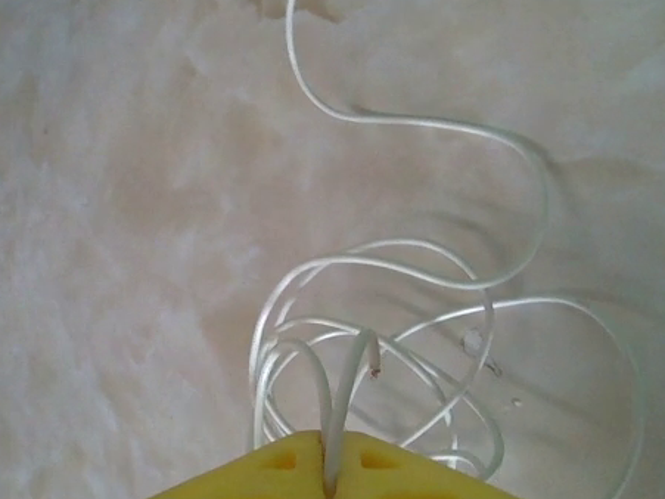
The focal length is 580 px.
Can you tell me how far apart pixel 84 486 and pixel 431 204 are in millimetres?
165

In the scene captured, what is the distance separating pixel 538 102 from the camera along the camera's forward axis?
0.442 ft

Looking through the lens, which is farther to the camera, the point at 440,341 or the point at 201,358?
the point at 201,358

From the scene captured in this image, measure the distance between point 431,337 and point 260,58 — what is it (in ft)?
0.361

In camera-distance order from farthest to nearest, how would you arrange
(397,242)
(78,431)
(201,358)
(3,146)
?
(3,146) → (78,431) → (201,358) → (397,242)

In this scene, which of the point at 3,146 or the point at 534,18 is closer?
the point at 534,18

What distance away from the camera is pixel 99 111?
0.807ft

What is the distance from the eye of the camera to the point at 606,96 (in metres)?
0.126

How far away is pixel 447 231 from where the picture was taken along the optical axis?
14.3 cm

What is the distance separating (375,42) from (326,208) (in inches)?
1.95

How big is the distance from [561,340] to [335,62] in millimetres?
101

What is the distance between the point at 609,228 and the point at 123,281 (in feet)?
0.548

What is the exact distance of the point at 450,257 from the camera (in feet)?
0.464

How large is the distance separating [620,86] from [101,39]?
0.715 feet

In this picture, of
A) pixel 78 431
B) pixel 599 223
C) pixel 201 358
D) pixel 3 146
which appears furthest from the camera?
pixel 3 146

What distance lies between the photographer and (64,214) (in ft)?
0.819

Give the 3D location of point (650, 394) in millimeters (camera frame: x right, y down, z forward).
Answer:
(62, 28, 113)

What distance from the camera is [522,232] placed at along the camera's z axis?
0.132m

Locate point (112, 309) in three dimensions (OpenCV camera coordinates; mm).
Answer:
(-83, 23, 218)

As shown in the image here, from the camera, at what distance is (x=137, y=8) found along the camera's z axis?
0.790ft

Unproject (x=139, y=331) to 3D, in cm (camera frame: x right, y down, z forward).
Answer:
(-6.9, 2.9, 20.7)

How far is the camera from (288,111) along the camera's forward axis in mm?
180

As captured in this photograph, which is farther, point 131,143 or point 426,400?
point 131,143
